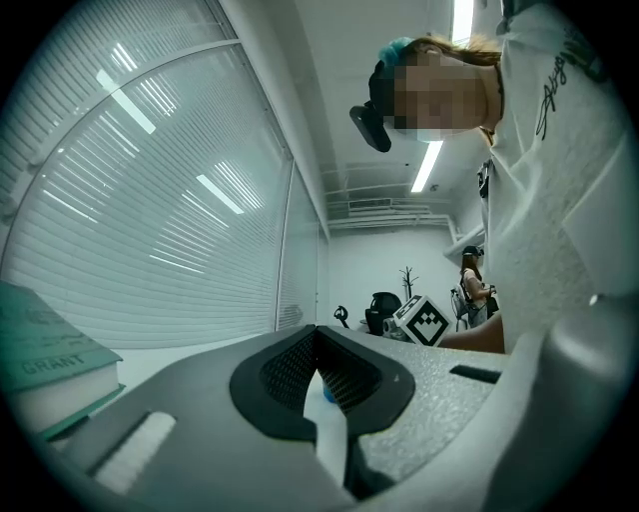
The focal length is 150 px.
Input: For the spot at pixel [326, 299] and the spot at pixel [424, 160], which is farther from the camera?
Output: spot at pixel [326, 299]
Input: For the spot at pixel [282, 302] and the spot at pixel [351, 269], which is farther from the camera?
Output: spot at pixel [351, 269]
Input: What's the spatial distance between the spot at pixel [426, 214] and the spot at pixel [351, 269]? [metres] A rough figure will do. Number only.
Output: 2.1
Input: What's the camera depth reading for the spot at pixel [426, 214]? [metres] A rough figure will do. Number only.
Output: 2.9
